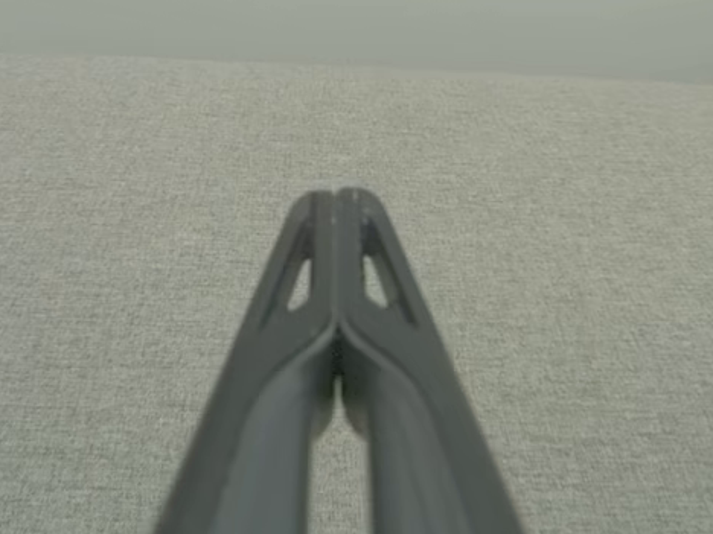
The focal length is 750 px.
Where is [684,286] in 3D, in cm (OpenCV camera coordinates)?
(13.3, 0.7, 31.4)

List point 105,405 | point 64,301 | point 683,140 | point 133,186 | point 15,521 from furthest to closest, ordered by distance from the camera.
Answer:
point 683,140 > point 133,186 > point 64,301 > point 105,405 > point 15,521

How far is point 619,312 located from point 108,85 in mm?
298

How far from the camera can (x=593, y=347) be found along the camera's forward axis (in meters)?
0.286

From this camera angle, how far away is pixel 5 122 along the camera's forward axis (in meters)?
0.372

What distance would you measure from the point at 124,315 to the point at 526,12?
1.722 feet

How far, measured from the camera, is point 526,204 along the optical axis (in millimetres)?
346

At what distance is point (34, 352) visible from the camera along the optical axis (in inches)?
10.38

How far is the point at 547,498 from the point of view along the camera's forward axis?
0.243m

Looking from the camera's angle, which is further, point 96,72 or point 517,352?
point 96,72

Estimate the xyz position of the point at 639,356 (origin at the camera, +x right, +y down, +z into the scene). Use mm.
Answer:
(103, 32, 285)

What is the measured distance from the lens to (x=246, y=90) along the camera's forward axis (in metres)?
0.422

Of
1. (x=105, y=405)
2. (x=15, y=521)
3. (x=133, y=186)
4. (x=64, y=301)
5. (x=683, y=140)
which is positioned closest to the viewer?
(x=15, y=521)

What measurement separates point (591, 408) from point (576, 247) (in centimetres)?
8.4

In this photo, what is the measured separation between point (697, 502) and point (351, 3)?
20.94 inches

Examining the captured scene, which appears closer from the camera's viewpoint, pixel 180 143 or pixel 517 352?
pixel 517 352

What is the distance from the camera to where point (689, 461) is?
0.256m

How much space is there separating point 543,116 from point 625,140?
4.5 cm

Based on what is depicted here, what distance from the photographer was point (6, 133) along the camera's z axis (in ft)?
1.196

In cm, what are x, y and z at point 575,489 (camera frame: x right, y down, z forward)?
(6.7, 6.8, 24.6)

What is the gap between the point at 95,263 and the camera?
0.296 meters

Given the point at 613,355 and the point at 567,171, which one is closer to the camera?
the point at 613,355

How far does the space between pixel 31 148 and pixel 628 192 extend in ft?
0.956
